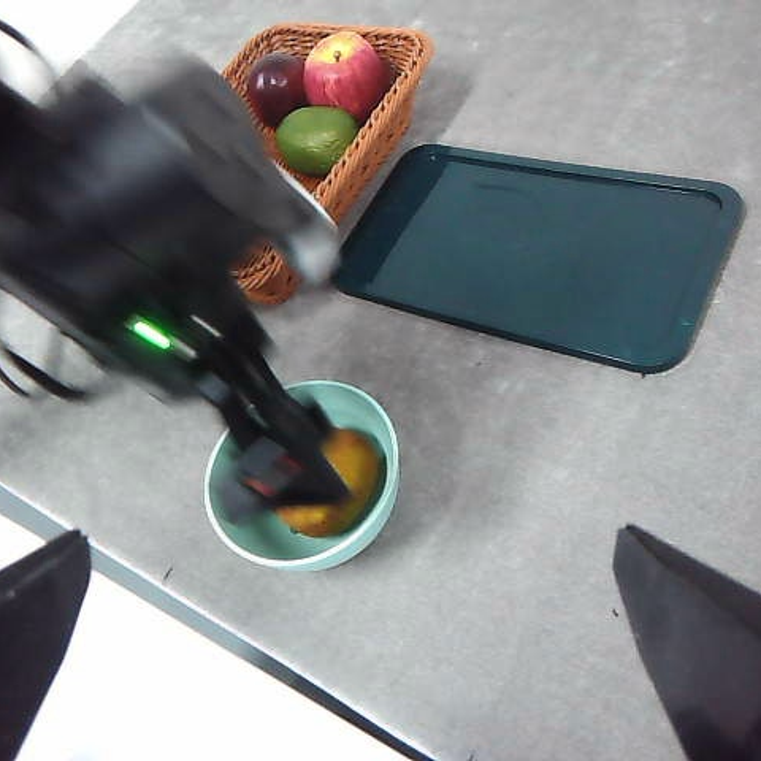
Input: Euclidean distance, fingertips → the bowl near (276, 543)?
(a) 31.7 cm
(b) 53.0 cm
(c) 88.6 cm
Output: (a) 31.7 cm
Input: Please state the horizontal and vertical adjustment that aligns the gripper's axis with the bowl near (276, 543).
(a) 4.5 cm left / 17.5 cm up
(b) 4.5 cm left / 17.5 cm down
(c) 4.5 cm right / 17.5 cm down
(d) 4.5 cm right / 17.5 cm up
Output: (b) 4.5 cm left / 17.5 cm down
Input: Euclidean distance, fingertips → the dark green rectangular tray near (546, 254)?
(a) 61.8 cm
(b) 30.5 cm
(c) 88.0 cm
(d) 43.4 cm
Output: (d) 43.4 cm
